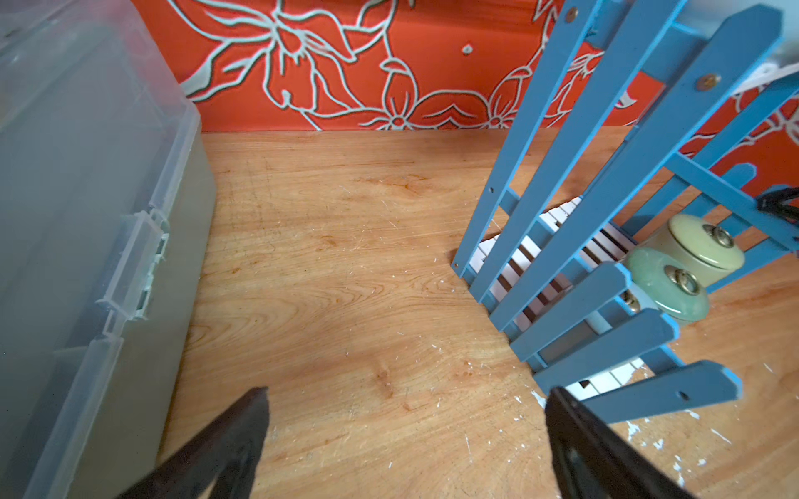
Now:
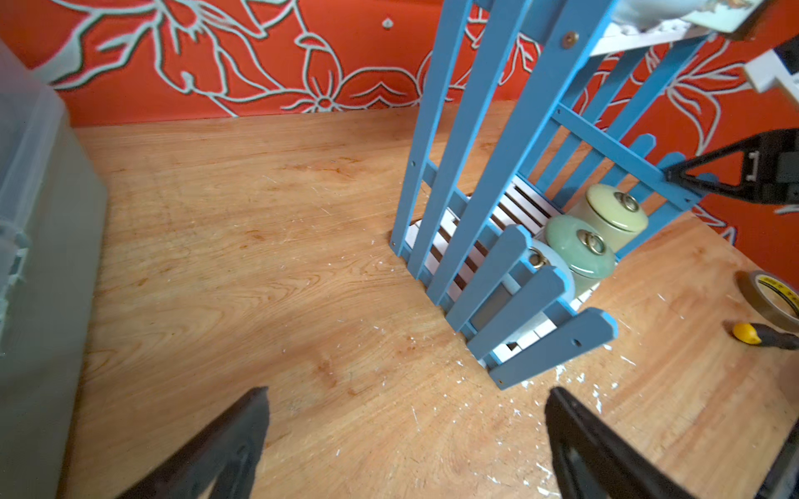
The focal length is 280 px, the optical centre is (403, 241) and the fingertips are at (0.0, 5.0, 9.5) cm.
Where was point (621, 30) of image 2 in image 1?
[763, 69]
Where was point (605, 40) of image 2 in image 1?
[746, 81]
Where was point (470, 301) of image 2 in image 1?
[543, 334]
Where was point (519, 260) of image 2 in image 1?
[614, 300]
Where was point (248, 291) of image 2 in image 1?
[320, 291]
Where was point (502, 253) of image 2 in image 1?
[593, 290]
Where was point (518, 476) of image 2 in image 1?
out of view
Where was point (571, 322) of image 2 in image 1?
[677, 372]
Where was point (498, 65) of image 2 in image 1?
[609, 102]
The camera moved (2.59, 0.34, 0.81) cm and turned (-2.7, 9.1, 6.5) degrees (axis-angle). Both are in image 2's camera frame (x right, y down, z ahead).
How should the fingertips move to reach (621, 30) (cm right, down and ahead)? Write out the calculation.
Same point in image 1: (763, 69)
Lens distortion: small, but non-square pixels can throw off triangulation
Depth by eye ≈ 15.0 cm
Right of the camera ≈ 11.7 cm
Down from the camera ≈ -10.6 cm
Offset = (right, down, depth) - fingertips = (11.7, -10.6, 15.0) - (0.0, 5.0, 9.5) = (11.7, -15.6, 5.5) cm
Would the fingertips close on that exact spot? no
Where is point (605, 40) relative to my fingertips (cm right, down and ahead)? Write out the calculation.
Same point in image 1: (746, 81)
Lens distortion: small
Without the rotation = (746, 81) rotated by (2.7, -9.1, -6.5) degrees = (643, 58)
Parallax in x = 643 - 605 = 38 px
Pixels from centre = 643 - 403 = 240 px
Depth = (focal length × move right - pixels from centre × move ahead) / parallax = (280 × 2.59 - 240 × 0.81) / 38 = (725.2 - 194.4) / 38 = 530.8 / 38 = 14.0 cm
Right of the camera ≈ 10.1 cm
Down from the camera ≈ -9.4 cm
Offset = (right, down, depth) - fingertips = (10.1, -9.4, 14.0) - (0.0, 5.0, 9.5) = (10.1, -14.4, 4.5) cm
Would the fingertips close on that exact spot? no
